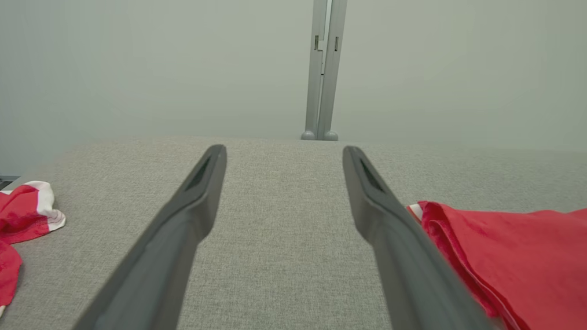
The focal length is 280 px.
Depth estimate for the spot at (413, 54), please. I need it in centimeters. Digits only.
71.6
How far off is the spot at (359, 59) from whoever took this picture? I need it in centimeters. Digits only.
71.5
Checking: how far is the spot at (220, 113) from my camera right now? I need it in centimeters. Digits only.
77.2
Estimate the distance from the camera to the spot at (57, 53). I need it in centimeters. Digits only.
65.7
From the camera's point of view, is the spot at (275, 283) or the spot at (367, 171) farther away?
spot at (275, 283)
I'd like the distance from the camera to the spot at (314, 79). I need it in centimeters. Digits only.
73.7
